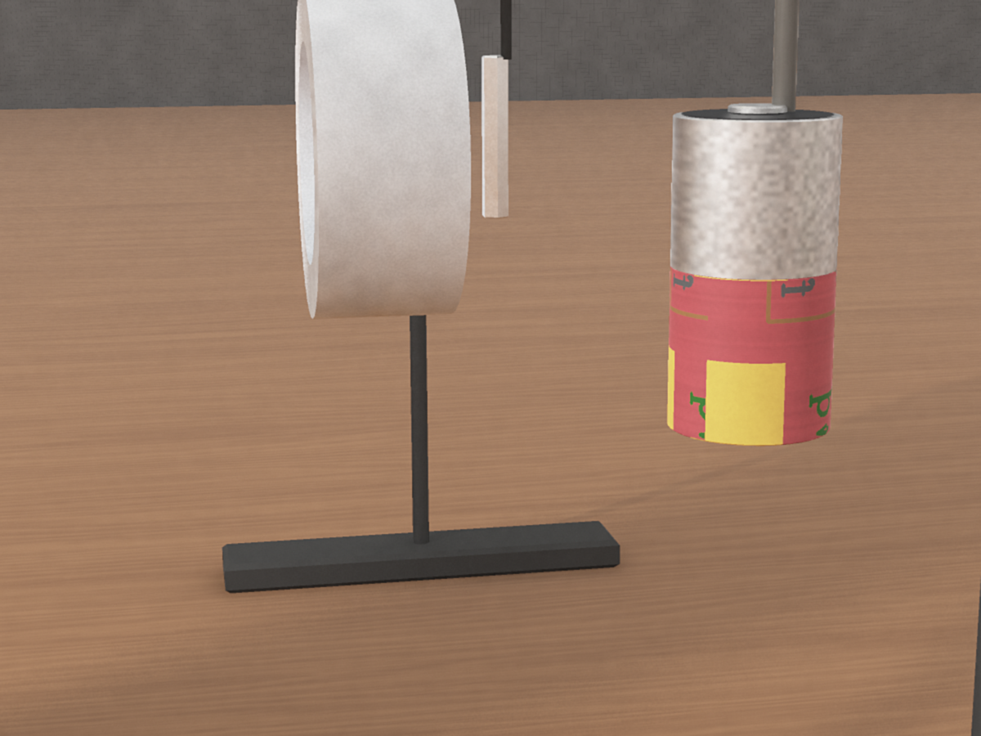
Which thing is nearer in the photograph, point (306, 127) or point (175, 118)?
point (306, 127)

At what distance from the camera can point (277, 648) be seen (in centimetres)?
60.8

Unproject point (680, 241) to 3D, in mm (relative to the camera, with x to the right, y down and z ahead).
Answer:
(29, -20, 260)

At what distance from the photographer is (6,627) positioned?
0.629 m

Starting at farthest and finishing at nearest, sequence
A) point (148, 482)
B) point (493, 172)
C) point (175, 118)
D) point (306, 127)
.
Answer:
point (175, 118) > point (148, 482) > point (306, 127) > point (493, 172)

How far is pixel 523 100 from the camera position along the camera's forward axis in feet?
12.301

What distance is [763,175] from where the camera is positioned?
0.250 meters

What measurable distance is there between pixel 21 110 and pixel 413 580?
3034 mm

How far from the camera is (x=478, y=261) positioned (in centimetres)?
149.2

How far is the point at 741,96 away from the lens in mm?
3851

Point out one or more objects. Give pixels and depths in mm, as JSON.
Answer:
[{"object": "battery", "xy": [753, 273], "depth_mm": 253}]

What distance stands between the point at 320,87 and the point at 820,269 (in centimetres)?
29.4

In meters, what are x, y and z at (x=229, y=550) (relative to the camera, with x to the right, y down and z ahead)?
(-0.105, 0.074, 0.678)

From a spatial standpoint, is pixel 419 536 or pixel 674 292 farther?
pixel 419 536

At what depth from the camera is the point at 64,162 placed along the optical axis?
2.401 metres

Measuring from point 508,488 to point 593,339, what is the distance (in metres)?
0.360

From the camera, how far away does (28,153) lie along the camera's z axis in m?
2.542

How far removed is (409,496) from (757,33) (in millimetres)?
3210
